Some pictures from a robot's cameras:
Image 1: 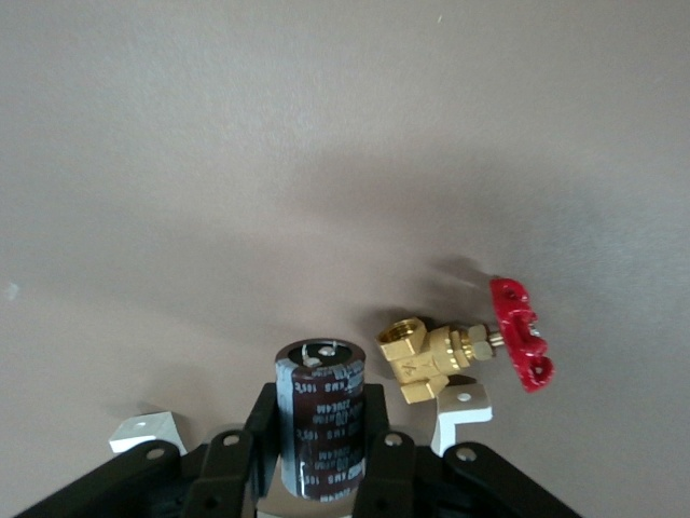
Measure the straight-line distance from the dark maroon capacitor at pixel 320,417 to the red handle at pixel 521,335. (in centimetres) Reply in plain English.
A string stretched from the dark maroon capacitor at pixel 320,417 to the red handle at pixel 521,335 would measure 9.2 centimeters.
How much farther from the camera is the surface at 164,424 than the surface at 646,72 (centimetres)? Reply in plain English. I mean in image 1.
The distance from the camera to the surface at 164,424 exceeds that to the surface at 646,72 by 4.7 centimeters.
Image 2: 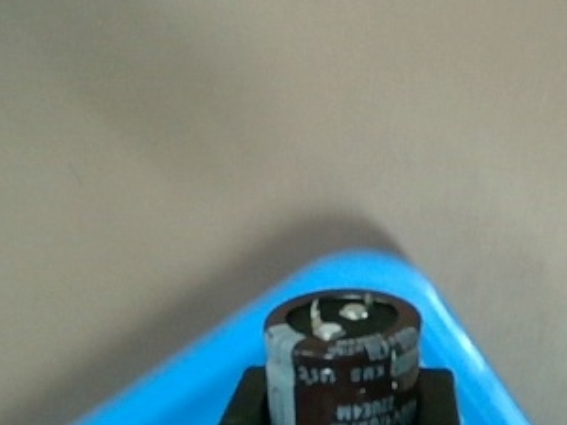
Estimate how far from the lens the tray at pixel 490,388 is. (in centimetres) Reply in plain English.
The estimated depth of the tray at pixel 490,388 from the camera is 28.8 centimeters.
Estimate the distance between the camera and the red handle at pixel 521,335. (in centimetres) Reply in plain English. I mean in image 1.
From the lens, the red handle at pixel 521,335 is about 17.2 centimeters away.
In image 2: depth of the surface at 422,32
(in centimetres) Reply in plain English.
The distance between the lens and the surface at 422,32 is 29.0 centimeters.
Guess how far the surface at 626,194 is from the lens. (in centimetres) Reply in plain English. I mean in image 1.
In camera coordinates, the surface at 626,194 has a depth of 19.5 centimeters.
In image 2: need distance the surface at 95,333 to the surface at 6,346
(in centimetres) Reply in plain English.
The surface at 95,333 and the surface at 6,346 sit about 3.6 centimeters from each other.
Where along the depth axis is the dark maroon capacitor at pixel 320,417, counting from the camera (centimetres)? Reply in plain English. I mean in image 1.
The dark maroon capacitor at pixel 320,417 has a depth from the camera of 12.9 centimeters.
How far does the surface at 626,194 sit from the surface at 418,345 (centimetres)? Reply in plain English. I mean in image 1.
A string stretched from the surface at 418,345 to the surface at 626,194 would measure 12.1 centimeters.
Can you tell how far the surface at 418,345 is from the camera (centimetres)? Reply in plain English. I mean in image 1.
Measured from the camera, the surface at 418,345 is 19.7 centimeters away.
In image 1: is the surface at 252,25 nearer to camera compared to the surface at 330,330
yes
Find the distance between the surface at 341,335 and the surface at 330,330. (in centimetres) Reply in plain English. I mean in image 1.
A straight line from the surface at 341,335 to the surface at 330,330 would be 0.6 centimeters long.
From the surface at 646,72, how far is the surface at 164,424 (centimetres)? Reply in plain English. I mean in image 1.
Measured in 3D, the distance from the surface at 646,72 to the surface at 164,424 is 29.4 centimeters.
